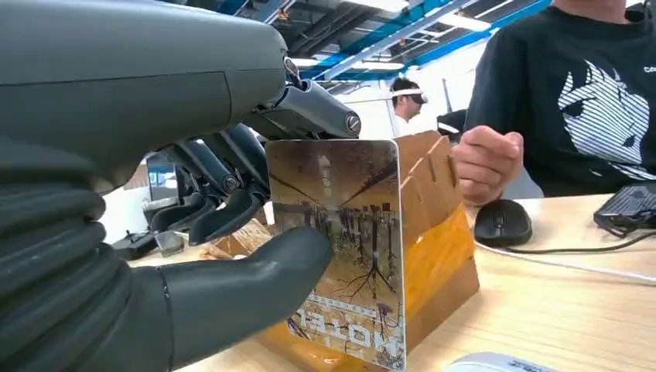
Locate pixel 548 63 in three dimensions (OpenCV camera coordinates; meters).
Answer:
(0.405, -0.233, 0.617)

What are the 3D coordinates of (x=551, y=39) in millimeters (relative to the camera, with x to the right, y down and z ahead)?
(414, -282, 621)

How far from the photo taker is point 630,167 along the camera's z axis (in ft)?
1.816

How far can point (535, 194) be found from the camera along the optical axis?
2.224 feet

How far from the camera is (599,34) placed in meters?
0.605

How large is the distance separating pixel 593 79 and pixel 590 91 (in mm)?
24

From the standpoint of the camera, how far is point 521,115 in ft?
2.108

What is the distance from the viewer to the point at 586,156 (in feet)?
1.920

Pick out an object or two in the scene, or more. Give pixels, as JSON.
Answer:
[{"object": "card", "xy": [339, 247]}]

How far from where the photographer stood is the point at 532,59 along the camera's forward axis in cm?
62.9

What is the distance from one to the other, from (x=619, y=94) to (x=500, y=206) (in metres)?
0.395

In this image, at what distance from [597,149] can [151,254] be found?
106.8 cm

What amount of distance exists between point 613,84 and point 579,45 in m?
0.095

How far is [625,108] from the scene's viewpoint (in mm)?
567

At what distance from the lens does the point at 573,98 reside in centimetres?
59.7
